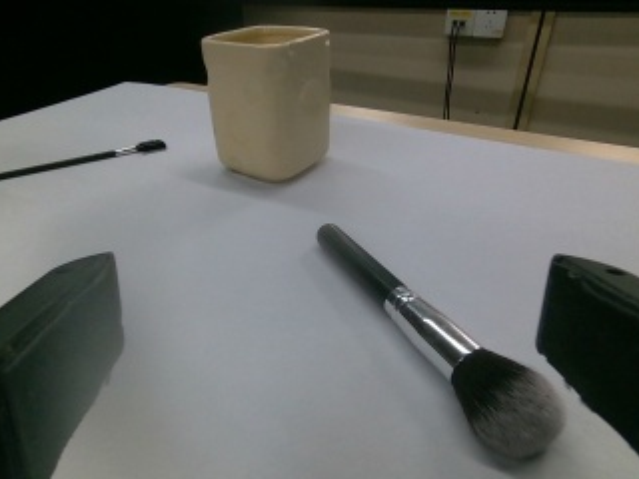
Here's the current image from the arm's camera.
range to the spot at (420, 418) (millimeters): 180
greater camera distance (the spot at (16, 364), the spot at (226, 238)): spot at (226, 238)
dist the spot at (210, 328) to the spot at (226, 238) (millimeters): 85
